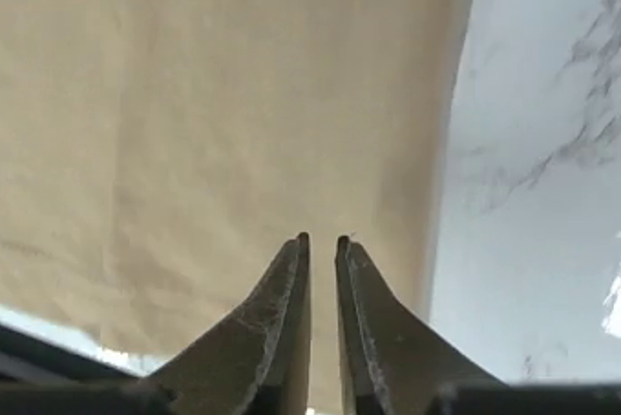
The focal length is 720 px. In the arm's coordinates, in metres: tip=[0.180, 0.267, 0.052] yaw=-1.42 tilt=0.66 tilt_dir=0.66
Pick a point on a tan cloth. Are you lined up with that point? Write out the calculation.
Tan cloth: at (68, 125)
Going straight down, the gripper lands at: (380, 193)
Gap right in the picture ~ -0.098 m
Gap up in the picture ~ 0.010 m
Picture right, in the arm's axes = (cos(yaw), sin(yaw)) = (cos(-1.42), sin(-1.42)) = (0.150, -0.989)
Picture up, in the arm's axes = (-sin(yaw), cos(yaw)) = (0.989, 0.150)
Move = gap right * picture right + gap up * picture up = -0.098 * (0.150, -0.989) + 0.010 * (0.989, 0.150) = (-0.005, 0.098) m
Goal = tip + move = (0.180, 0.267) + (-0.005, 0.098) = (0.175, 0.365) m
Length of the move = sqrt((-0.005)**2 + 0.098**2) = 0.098 m
Lined up (within 0.02 m)? 0.098 >= 0.02, so no
